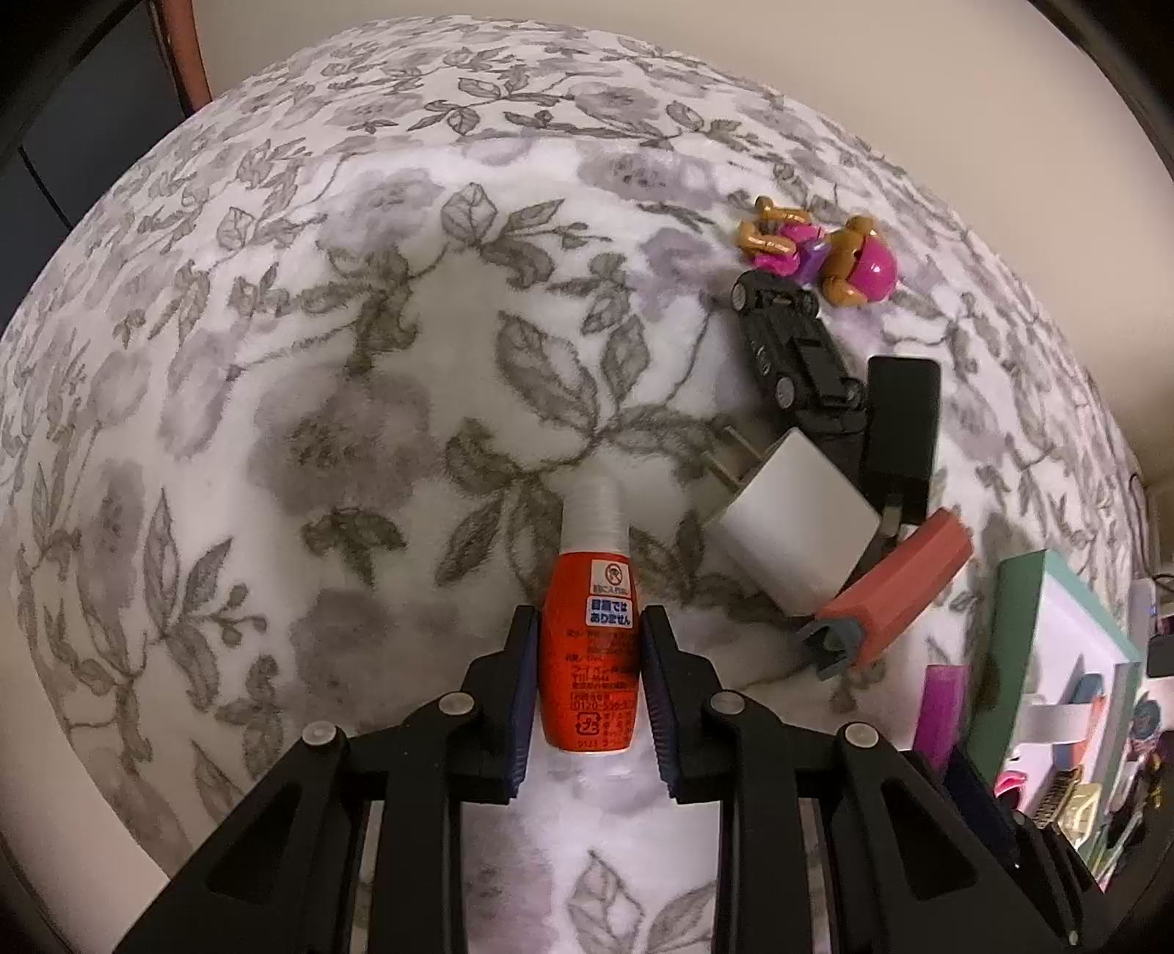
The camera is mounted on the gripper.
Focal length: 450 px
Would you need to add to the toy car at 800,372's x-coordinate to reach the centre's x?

no

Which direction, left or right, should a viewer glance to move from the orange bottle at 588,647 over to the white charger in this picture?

right

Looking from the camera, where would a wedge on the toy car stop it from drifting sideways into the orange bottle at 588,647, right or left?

left

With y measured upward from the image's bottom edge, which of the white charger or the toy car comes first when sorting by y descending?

the toy car

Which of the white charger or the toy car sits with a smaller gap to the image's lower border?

the white charger

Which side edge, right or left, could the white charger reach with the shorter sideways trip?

right

